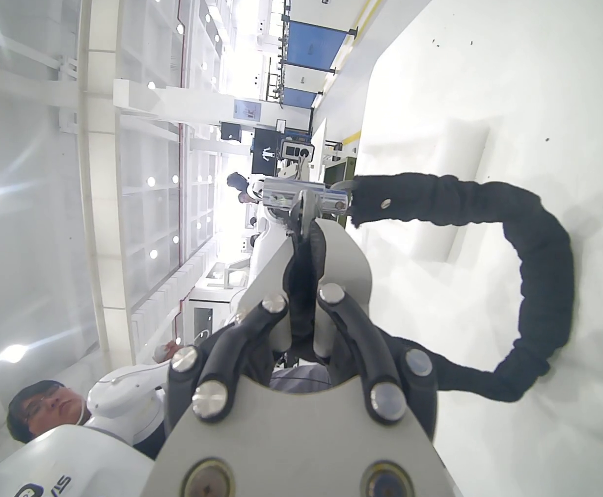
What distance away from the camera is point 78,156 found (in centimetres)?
299.9

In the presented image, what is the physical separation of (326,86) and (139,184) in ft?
14.372

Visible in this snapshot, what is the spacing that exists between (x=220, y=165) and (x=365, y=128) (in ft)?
20.673

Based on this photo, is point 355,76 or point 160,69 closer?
point 355,76

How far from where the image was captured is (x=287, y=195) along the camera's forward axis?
14.0 cm

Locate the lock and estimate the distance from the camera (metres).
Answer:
(281, 189), 0.139 metres

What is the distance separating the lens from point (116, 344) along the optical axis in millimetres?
3786

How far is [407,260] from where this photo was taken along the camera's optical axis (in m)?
0.368

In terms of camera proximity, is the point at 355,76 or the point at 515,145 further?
the point at 355,76

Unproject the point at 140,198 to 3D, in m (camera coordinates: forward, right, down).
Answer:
(4.366, -3.058, -0.947)

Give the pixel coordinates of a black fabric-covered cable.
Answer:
(533, 248)

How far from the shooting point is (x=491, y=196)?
14.6 centimetres

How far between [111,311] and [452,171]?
481.2 centimetres

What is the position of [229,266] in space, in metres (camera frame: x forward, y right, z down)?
(6.092, -1.851, 0.461)

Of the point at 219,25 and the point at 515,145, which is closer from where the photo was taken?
the point at 515,145

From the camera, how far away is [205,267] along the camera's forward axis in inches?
249.09

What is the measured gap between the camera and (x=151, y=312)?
4.694m

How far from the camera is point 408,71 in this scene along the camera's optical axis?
0.396 m

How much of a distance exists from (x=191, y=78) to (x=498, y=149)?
21.408 ft
